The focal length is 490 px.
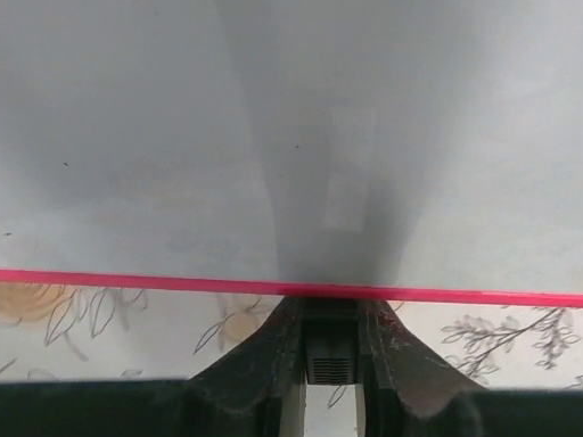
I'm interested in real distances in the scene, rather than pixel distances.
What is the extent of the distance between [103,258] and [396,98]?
0.10m

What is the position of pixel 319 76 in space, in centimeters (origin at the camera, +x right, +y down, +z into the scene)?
(0.8, -3.9, 13.8)

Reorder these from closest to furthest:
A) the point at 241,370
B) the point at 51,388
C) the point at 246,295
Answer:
1. the point at 51,388
2. the point at 241,370
3. the point at 246,295

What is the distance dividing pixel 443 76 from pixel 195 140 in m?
0.07

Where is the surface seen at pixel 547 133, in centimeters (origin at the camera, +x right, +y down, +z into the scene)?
(7.2, -2.4, 13.2)

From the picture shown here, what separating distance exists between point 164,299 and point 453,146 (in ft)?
0.33

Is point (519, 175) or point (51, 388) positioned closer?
point (51, 388)

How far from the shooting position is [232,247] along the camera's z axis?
0.15 meters

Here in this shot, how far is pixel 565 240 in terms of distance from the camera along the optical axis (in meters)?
0.14

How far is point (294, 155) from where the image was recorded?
14.3 centimetres

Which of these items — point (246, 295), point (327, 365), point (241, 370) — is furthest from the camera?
point (246, 295)

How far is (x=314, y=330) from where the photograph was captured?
124 millimetres

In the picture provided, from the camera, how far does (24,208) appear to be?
0.515ft

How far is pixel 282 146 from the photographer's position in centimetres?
14.3

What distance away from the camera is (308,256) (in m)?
0.15

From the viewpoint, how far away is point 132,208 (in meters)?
0.15

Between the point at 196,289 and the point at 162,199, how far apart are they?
0.096ft

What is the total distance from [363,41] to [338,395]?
10.9cm

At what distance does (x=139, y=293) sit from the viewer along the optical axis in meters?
0.16

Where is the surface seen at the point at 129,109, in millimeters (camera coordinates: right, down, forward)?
(-45, -31, 146)

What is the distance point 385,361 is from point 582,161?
0.09m

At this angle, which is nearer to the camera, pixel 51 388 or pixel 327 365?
pixel 51 388
